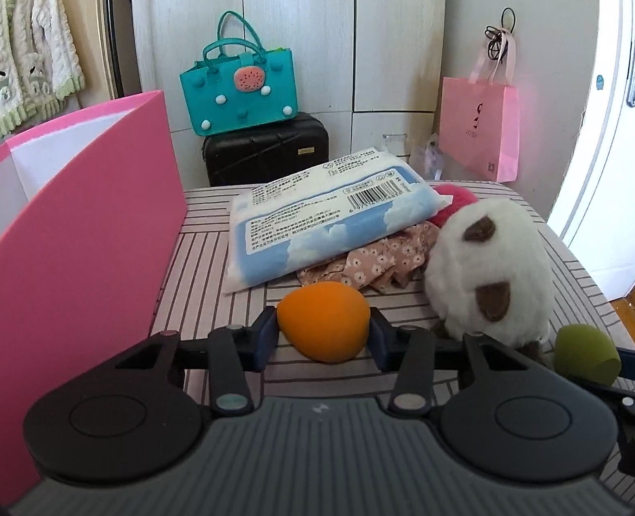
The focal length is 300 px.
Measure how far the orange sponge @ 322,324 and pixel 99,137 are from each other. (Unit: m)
approximately 0.137 m
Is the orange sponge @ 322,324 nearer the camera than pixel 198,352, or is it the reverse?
pixel 198,352
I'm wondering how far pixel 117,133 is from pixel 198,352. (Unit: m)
approximately 0.119 m
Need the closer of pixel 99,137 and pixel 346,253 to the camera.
pixel 99,137
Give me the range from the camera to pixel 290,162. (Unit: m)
approximately 0.810 m
